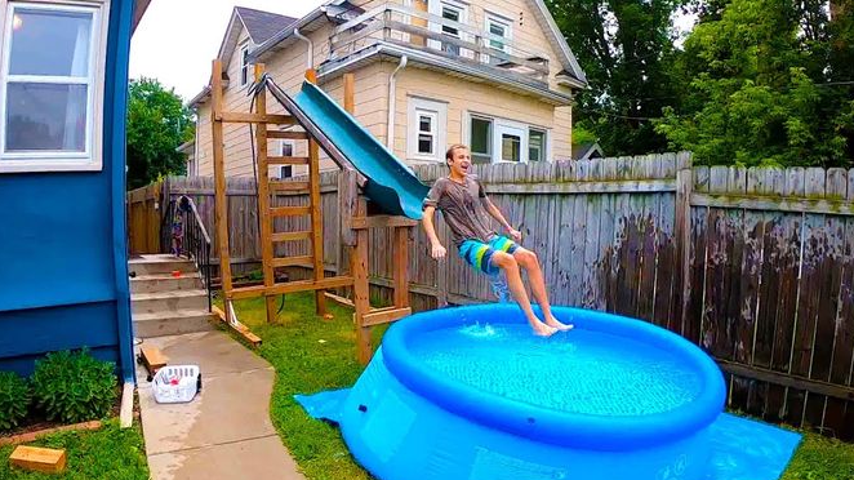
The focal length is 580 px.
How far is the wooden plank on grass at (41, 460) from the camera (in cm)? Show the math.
Edge pixels: (9, 456), (66, 462)
True size ~ 32.6 cm
Apparent size = sqrt((66 - 9)**2 + (462 - 456)**2) = 57 px
Depth = focal length * true size / apparent size = 580 * 32.6 / 57 = 331.7 cm
